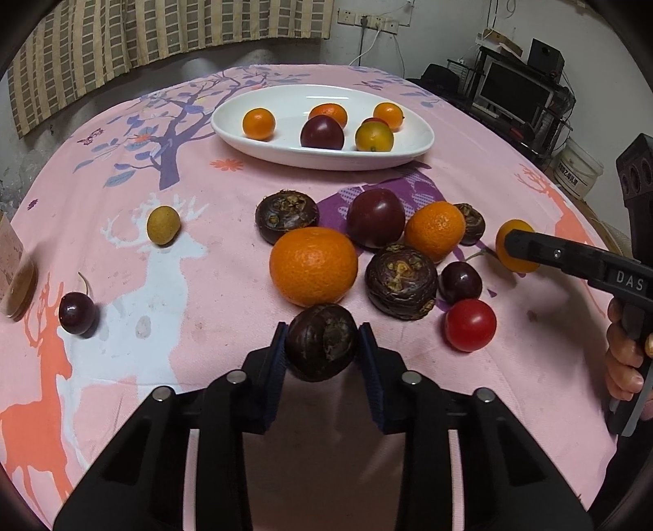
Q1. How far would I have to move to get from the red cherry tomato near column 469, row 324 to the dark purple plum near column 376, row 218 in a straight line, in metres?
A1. About 0.082 meters, straight-line.

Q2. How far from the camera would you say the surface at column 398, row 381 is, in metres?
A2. Roughly 0.077 meters.

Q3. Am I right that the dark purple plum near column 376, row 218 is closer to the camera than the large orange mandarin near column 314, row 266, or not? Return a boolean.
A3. false

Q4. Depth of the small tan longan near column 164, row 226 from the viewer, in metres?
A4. Around 0.146 meters.

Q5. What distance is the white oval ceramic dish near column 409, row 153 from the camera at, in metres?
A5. Approximately 0.187 meters.

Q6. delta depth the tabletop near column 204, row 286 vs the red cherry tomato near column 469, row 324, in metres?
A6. 0.026 meters more distance.

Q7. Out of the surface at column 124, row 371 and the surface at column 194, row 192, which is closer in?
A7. That would be the surface at column 124, row 371.

